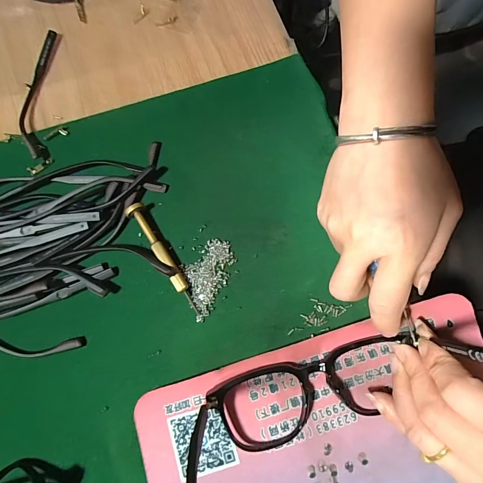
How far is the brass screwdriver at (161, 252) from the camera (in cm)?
23.6
